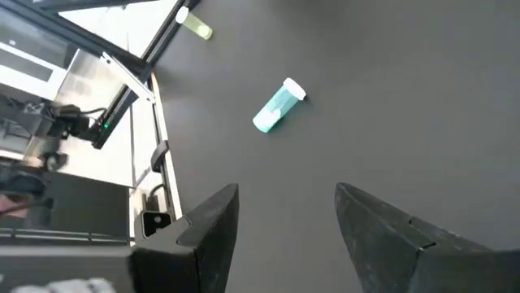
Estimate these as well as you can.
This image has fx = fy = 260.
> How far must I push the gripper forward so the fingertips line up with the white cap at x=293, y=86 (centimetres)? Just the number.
19
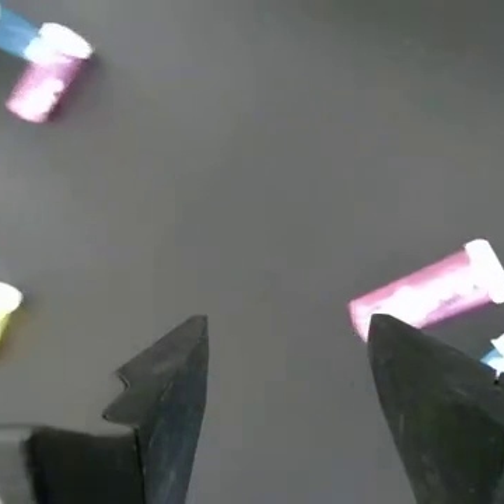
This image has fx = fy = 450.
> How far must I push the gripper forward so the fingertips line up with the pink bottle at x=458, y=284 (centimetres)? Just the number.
8
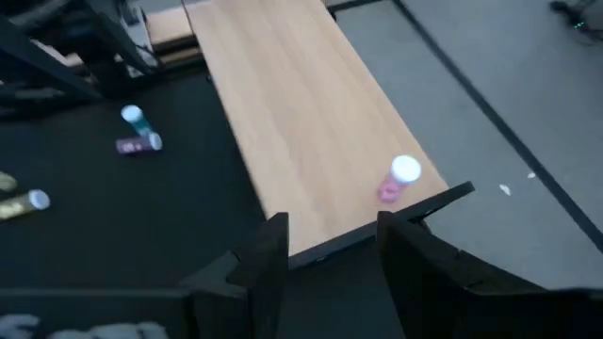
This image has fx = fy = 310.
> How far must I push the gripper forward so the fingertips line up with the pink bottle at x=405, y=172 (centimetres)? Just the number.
16
